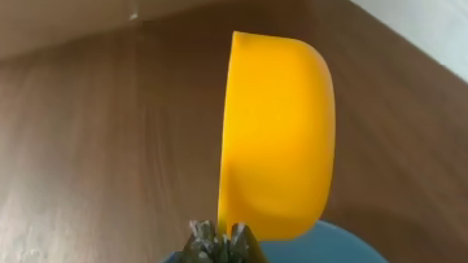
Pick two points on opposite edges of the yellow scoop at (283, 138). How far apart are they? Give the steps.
Physical size ≈ 3.0 cm
Edge pixels: (222, 134), (334, 143)
Apparent size = sqrt((334 - 222)^2 + (143 - 134)^2) = 112 px
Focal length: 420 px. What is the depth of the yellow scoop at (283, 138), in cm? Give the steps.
Distance from the camera = focal length * physical size / apparent size = 420 * 3.0 / 112 = 11.2 cm
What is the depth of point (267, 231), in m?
0.109
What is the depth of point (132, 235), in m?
0.433
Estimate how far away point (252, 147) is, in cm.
10.7
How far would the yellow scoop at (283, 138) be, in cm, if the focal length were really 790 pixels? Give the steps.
Distance from the camera = focal length * physical size / apparent size = 790 * 3.0 / 112 = 21.2 cm
